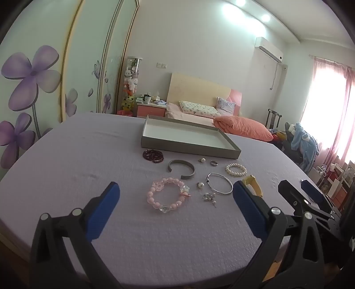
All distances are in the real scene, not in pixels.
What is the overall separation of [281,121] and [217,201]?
3246 mm

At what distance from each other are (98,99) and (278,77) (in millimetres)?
3818

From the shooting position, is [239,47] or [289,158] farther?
[239,47]

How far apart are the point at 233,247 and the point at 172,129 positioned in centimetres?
45.1

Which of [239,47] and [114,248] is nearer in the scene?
[114,248]

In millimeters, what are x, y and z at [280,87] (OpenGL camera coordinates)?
(2592, 1448, -2451)

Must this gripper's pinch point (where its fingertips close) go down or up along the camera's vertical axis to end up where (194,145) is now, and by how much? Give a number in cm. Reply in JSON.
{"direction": "up", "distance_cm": 3.3}

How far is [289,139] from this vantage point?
1.765 metres

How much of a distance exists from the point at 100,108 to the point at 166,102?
1.167 m

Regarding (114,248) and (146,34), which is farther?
(146,34)

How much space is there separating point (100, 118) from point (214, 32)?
103.09 inches

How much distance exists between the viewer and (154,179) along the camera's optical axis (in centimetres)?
27.9

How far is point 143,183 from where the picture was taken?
260mm

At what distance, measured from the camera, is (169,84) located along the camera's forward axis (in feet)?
7.351

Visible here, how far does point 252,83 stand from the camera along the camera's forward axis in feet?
7.970

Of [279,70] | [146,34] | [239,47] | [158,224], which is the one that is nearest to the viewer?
[158,224]

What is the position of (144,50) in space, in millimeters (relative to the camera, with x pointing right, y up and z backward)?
(-551, 1600, -1874)

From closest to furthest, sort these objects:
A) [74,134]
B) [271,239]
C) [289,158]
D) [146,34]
[271,239] < [74,134] < [289,158] < [146,34]

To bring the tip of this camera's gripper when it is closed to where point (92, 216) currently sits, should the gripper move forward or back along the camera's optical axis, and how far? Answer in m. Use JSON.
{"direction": "back", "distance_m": 0.071}

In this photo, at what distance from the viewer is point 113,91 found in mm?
1869

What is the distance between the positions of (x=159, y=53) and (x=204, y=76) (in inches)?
36.86

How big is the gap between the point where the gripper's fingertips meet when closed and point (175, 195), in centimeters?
13.6

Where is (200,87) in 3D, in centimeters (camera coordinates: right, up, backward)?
(43.5, 103.5, -229.5)

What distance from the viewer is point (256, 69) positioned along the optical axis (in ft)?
7.456

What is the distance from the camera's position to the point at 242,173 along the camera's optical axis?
1.178ft

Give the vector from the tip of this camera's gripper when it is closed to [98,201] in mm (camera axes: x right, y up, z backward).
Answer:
(-51, -2, 58)

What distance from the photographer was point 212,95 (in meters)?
2.382
